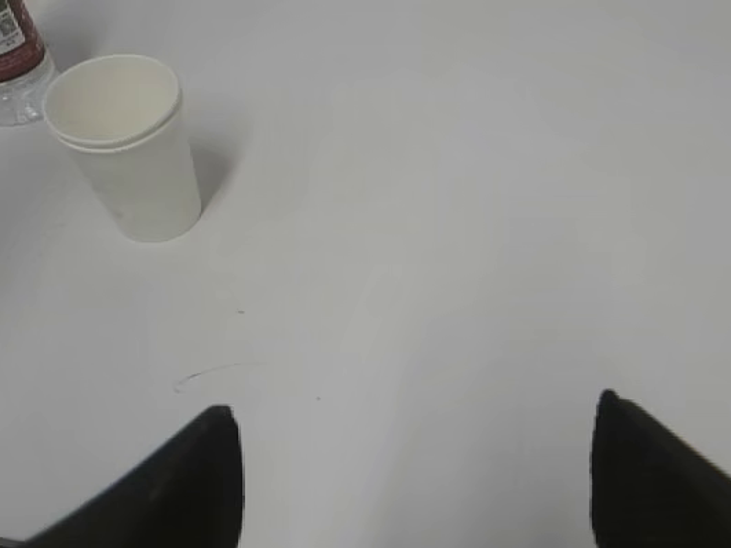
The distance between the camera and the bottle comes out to 44.6 cm.
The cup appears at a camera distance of 38.4 cm.
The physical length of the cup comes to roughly 10.2 cm.
